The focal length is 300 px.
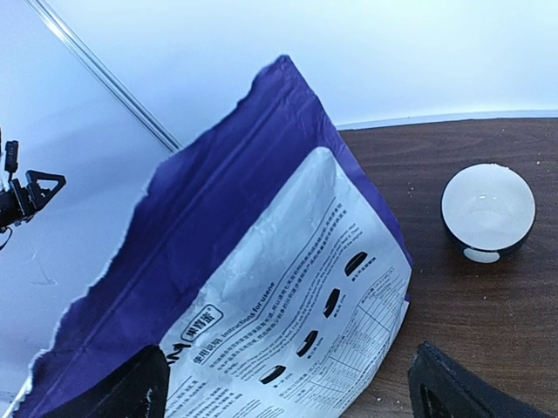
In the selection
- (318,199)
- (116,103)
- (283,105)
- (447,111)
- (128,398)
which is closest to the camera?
(128,398)

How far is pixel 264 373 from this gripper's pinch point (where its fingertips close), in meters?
0.07

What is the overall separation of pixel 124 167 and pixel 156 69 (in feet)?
0.95

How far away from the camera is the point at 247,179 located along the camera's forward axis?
11.0cm

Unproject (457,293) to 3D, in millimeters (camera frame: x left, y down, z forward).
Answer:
(-199, 98, 288)

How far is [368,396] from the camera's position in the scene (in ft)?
0.89

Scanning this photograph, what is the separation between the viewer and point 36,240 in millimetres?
525

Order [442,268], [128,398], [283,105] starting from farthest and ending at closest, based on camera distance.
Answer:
[442,268] > [283,105] > [128,398]

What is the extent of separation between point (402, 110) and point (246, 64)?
0.30 m

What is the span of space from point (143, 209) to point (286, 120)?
0.06 meters

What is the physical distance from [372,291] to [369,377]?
0.10 m

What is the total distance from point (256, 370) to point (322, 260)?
7.0cm

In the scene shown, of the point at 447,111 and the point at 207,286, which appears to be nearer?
the point at 207,286

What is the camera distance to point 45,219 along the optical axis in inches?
21.57

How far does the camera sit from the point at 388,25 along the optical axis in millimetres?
364

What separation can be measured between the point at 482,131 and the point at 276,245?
16.99 inches

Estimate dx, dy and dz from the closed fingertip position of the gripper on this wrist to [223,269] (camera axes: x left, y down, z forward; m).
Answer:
(0.026, -0.030, 0.023)

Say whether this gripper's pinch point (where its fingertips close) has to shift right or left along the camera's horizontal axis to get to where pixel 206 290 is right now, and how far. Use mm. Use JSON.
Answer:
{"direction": "left", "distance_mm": 33}

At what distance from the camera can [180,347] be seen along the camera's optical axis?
0.380ft

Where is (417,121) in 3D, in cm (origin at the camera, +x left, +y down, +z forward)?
(-23.4, -15.0, 46.7)

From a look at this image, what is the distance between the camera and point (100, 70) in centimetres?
62.7

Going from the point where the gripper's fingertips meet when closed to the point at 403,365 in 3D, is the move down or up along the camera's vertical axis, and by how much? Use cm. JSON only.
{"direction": "down", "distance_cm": 12.0}

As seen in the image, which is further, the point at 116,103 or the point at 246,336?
the point at 116,103

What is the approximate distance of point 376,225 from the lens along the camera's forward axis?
165mm

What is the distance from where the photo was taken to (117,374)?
0.07 metres

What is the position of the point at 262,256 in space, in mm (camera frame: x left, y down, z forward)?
(9, 21, 123)
